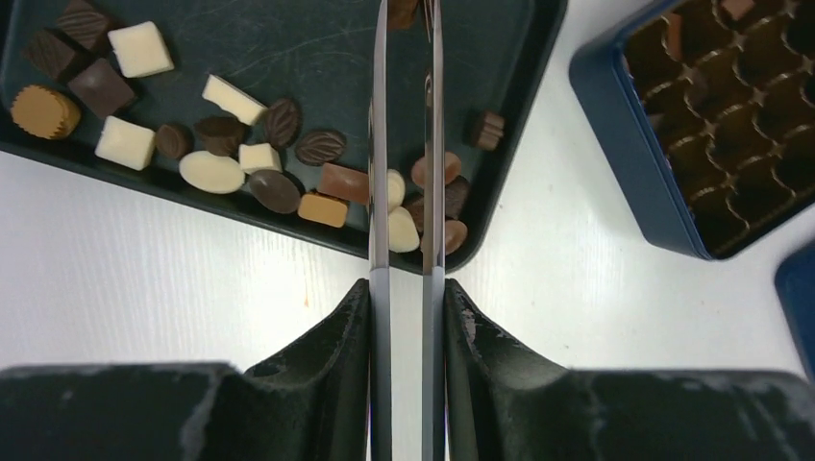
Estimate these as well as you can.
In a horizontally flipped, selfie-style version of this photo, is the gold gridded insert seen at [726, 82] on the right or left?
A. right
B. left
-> B. left
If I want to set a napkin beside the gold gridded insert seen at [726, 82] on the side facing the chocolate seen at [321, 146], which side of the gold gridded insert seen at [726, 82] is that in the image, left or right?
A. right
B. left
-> B. left
